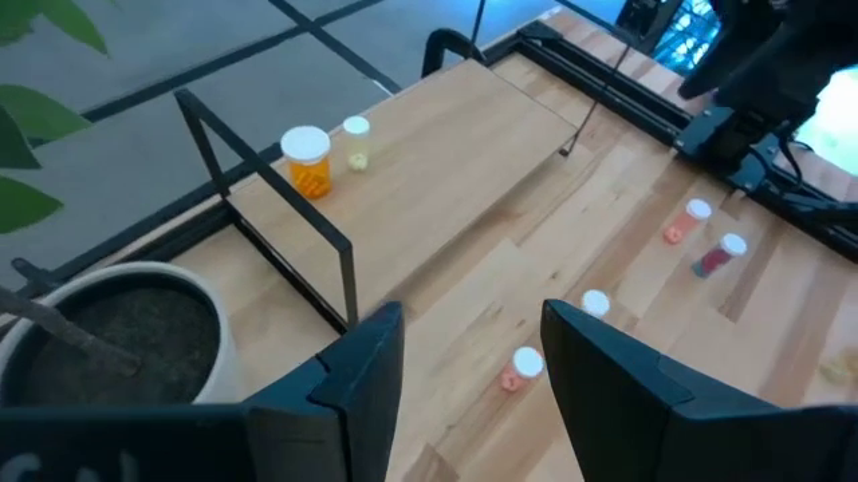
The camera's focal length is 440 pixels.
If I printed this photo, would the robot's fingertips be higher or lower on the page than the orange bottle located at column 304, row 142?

The robot's fingertips are lower in the photo.

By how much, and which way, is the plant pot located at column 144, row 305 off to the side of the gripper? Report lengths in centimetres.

Lining my fingers up with the plant pot located at column 144, row 305 takes a sideways move of 21.8 centimeters to the left.

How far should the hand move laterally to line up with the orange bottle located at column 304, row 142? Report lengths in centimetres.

Measured left/right from the fingertips, the orange bottle located at column 304, row 142 sits 13.6 centimeters to the left.

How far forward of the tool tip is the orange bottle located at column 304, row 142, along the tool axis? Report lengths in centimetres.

Depth-wise, along the approach, the orange bottle located at column 304, row 142 lies in front of the fingers by 33.3 centimeters.

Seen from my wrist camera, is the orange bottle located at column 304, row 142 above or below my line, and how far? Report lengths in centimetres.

From the hand camera's perspective, the orange bottle located at column 304, row 142 is offset from the gripper centerline by 0.6 centimeters up.

